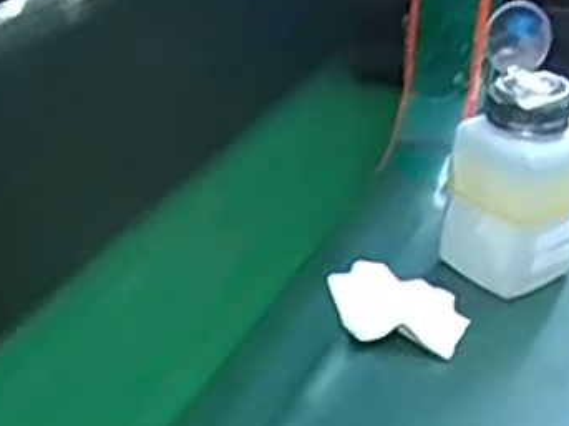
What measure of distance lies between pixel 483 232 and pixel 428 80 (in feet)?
0.416

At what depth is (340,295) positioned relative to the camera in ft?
1.721

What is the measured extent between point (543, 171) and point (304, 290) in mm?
126

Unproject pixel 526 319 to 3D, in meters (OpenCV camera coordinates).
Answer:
(0.115, 0.050, 0.524)

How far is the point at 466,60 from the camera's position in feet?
2.045

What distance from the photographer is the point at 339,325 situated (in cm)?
50.6

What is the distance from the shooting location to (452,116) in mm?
628

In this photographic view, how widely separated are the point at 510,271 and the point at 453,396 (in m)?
0.084

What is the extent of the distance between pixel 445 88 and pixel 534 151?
13.7 centimetres

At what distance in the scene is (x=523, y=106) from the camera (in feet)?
1.679

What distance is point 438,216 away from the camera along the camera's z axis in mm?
584

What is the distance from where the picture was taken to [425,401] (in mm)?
474

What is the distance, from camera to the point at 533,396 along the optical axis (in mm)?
483

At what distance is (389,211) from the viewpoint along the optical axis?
61.2 cm

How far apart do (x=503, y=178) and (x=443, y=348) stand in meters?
0.084

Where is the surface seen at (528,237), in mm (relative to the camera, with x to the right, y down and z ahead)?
(117, 12, 528)

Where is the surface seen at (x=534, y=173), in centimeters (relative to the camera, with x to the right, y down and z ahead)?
(11.5, -1.8, 50.7)

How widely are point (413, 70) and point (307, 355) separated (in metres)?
0.219
